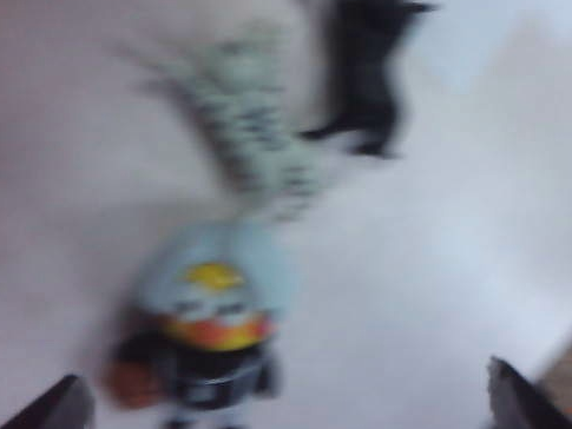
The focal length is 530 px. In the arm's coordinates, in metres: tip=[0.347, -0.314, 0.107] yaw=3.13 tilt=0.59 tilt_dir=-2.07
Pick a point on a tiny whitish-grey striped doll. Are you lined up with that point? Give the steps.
Tiny whitish-grey striped doll: at (229, 81)
Going straight down, the gripper lands at: (250, 318)
Error right in the picture ≈ -0.004 m
Error up in the picture ≈ 0.064 m
Picture right, in the arm's axes = (cos(yaw), sin(yaw)) = (cos(3.13), sin(3.13)) = (-1.000, 0.012)
Picture up, in the arm's axes = (-sin(yaw), cos(yaw)) = (-0.012, -1.000)
Move = error right * picture right + error up * picture up = -0.004 * (-1.000, 0.012) + 0.064 * (-0.012, -1.000) = (0.003, -0.064) m
Goal = tip + move = (0.347, -0.314) + (0.003, -0.064) = (0.350, -0.378) m
Length of the move = sqrt(0.003^2 + (-0.064)^2) = 0.064 m
Lined up (within 0.02 m)? 0.064 >= 0.02, so no
